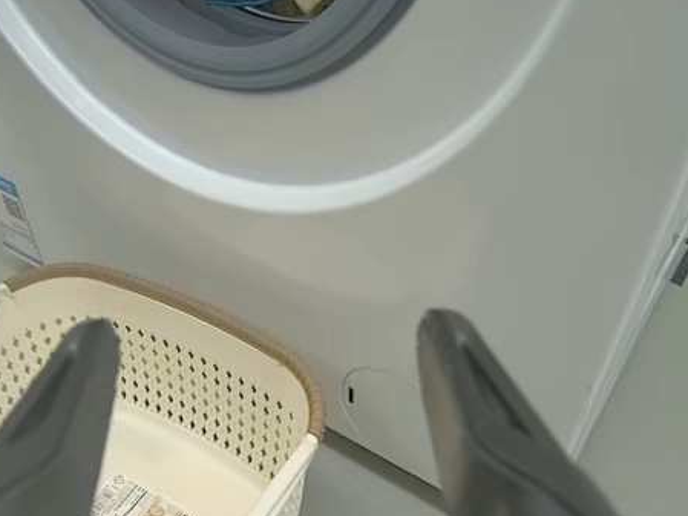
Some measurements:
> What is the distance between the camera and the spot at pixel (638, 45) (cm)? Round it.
31
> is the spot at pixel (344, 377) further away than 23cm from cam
yes
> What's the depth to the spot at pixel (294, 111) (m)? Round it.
0.47
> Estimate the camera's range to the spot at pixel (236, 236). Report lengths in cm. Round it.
54
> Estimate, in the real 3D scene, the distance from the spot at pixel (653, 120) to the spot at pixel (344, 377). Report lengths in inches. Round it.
12
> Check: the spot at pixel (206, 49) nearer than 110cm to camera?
yes
